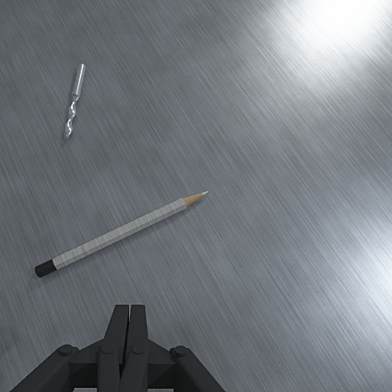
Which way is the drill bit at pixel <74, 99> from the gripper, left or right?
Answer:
I'm going with left.
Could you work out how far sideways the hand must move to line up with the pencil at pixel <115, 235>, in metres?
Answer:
0.018 m left or so.
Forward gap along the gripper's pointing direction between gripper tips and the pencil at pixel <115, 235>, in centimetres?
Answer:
10.2 cm or so.
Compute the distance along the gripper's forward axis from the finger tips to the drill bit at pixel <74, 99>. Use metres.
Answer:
I'd say 0.171 m.
